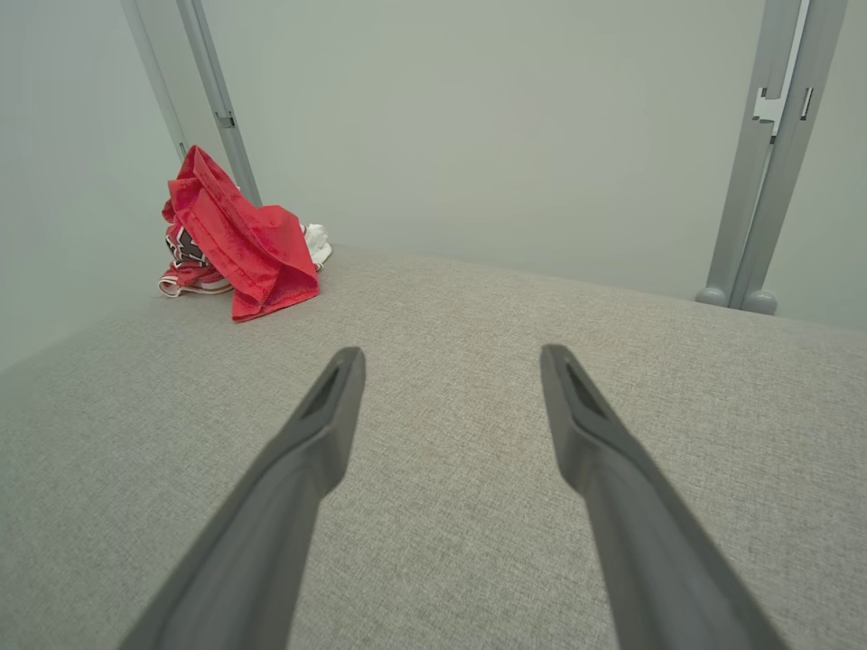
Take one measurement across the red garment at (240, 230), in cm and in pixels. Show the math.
Real size ≈ 8.3 cm
Endpoints: (202, 259), (273, 206)
Size in the image = √((273 − 202)² + (259 − 206)²) = 89 px
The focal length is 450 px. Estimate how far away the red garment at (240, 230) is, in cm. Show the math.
Depth = focal length × real size / size in the image = 450 × 8.3 / 89 = 42.0 cm
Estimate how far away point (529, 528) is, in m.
0.197
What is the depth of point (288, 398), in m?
0.289
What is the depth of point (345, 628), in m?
0.174
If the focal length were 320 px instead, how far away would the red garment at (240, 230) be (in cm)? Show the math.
Depth = focal length × real size / size in the image = 320 × 8.3 / 89 = 29.8 cm
